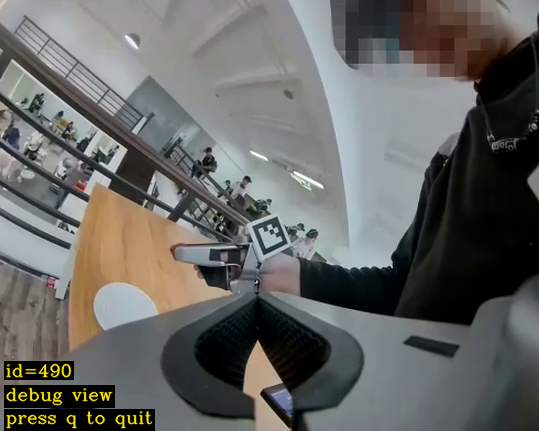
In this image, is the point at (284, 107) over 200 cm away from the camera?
yes

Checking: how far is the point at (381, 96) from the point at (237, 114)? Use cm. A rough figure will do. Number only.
436

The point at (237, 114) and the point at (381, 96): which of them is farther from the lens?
point at (237, 114)

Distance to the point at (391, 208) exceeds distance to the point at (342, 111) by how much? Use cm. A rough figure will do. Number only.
200

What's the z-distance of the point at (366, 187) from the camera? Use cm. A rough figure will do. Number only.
236

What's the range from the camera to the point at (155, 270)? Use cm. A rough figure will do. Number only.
47

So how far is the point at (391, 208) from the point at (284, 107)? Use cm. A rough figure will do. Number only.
309

